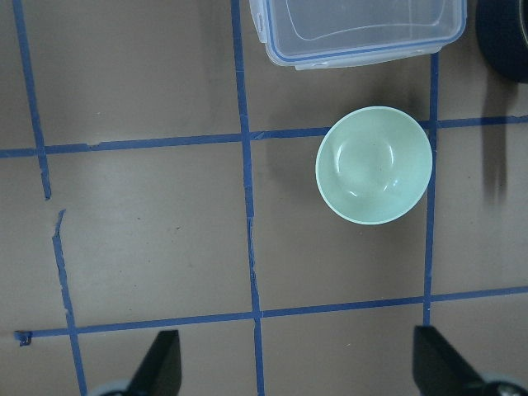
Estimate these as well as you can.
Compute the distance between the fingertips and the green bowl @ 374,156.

roughly 367 millimetres

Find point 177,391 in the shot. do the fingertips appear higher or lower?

higher

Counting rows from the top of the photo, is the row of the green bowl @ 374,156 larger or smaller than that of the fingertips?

smaller

